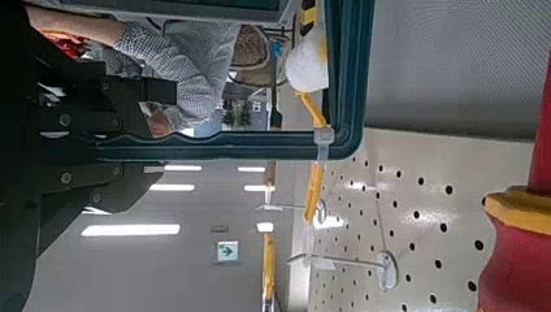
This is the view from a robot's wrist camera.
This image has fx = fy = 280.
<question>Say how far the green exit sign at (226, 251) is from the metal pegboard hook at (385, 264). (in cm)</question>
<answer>approximately 317.1 centimetres</answer>
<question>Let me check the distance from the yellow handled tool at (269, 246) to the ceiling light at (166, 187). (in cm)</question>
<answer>approximately 336.9 centimetres</answer>
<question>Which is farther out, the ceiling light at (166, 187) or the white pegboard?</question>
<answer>the ceiling light</answer>
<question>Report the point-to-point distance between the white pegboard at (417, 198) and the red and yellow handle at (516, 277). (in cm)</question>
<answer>approximately 17.3 centimetres</answer>
